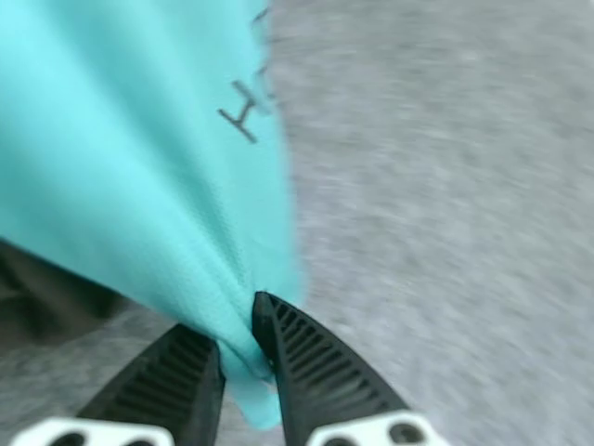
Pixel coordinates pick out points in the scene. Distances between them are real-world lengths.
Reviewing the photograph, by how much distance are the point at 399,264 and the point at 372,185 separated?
41mm

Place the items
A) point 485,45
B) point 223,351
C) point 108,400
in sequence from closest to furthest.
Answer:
point 108,400 < point 223,351 < point 485,45

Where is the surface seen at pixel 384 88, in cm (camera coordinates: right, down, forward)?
(5.0, -6.8, 22.3)

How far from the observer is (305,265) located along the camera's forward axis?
192 mm

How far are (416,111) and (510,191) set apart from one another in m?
0.068

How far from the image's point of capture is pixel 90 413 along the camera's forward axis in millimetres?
78

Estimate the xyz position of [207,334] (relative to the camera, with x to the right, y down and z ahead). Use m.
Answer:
(-0.022, 0.031, 0.112)

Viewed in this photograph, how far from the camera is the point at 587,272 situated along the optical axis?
0.769 ft

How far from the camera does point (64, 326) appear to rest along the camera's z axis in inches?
6.10

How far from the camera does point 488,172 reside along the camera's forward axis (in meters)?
0.230

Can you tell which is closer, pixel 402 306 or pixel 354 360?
pixel 354 360

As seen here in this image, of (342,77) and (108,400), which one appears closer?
(108,400)

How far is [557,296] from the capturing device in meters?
0.226

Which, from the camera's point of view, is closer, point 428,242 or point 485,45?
point 428,242

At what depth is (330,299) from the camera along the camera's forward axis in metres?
0.192

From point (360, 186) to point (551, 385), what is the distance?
5.52 inches

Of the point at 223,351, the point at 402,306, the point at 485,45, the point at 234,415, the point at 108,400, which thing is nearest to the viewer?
the point at 108,400

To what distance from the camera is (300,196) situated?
199 mm

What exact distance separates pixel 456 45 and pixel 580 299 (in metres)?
0.157

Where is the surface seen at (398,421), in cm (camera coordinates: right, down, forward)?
(1.9, 3.6, 7.5)

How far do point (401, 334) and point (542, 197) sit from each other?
11.7cm

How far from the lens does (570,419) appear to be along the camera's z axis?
0.698 ft

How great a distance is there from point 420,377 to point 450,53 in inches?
6.91
